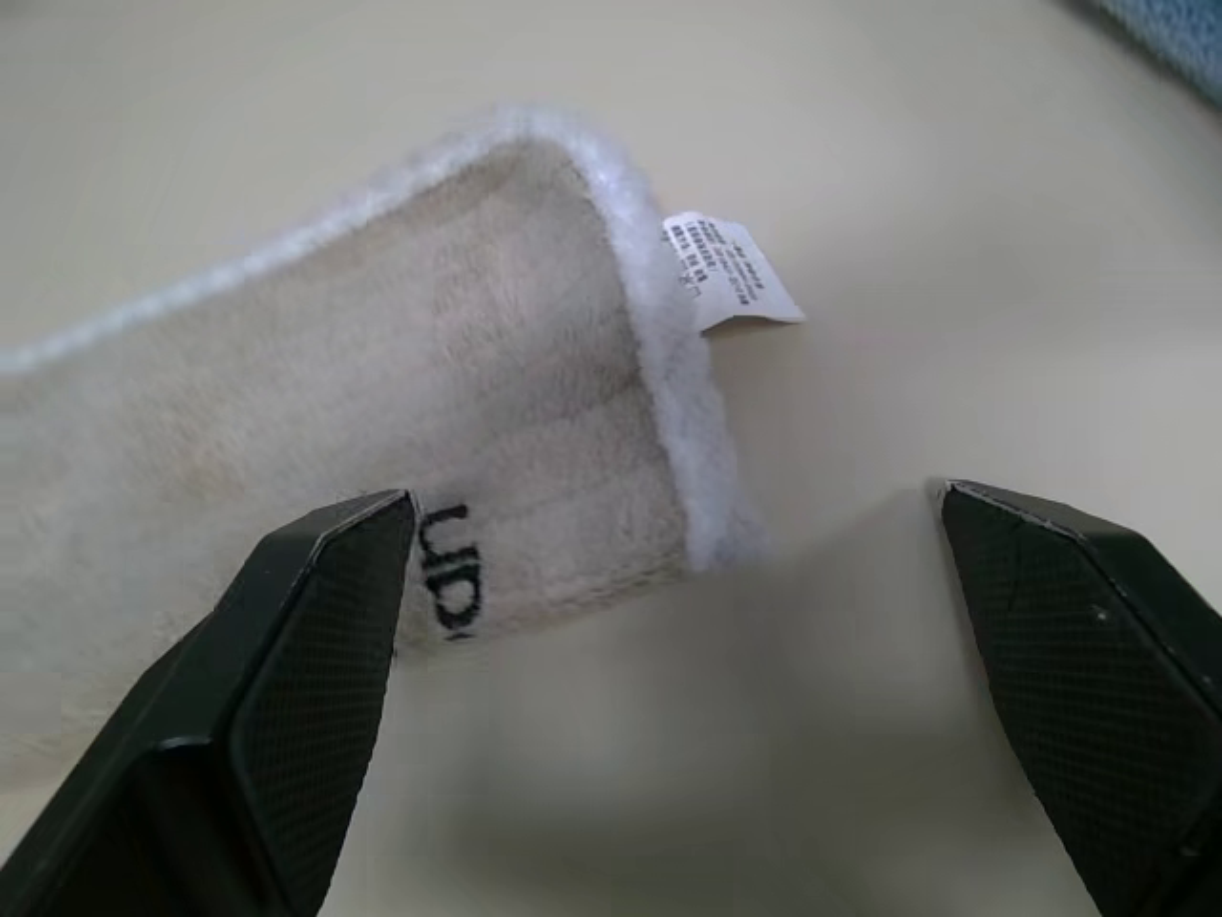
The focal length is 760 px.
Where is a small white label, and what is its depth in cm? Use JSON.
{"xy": [730, 274], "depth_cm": 12.0}
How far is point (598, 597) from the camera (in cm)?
10.6
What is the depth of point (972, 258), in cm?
11.3
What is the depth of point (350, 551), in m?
0.079
